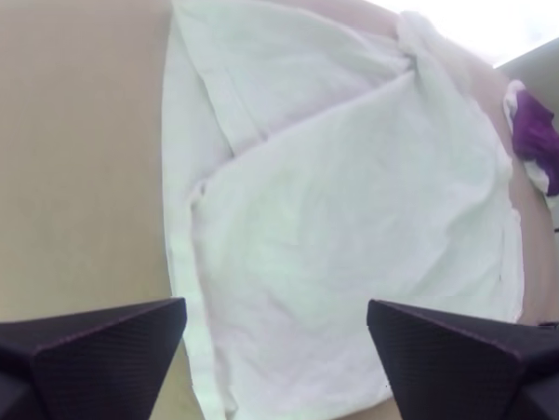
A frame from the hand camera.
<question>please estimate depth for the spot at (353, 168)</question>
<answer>~32 cm</answer>
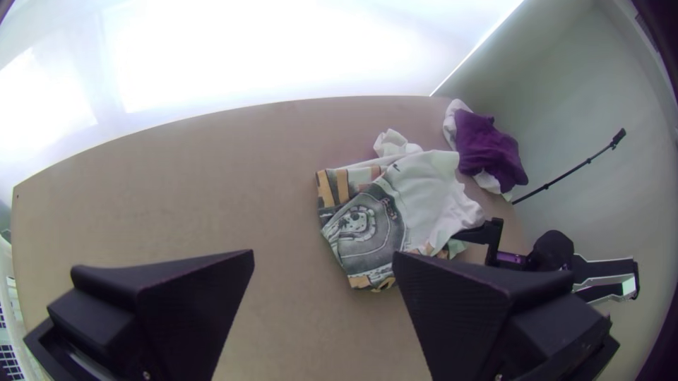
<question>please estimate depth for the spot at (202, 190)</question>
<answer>~31 cm</answer>
